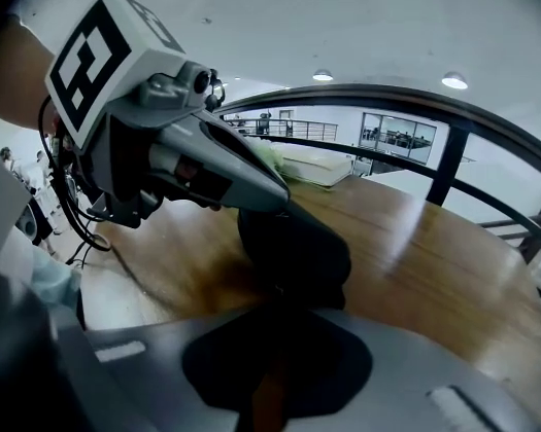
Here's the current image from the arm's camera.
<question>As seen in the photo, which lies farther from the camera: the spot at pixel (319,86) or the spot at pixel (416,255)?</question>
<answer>the spot at pixel (319,86)</answer>
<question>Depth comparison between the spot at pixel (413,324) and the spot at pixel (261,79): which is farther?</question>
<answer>the spot at pixel (261,79)</answer>
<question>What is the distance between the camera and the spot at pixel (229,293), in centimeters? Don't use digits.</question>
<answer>thirteen centimetres</answer>
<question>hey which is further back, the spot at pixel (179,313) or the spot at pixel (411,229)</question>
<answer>the spot at pixel (411,229)</answer>
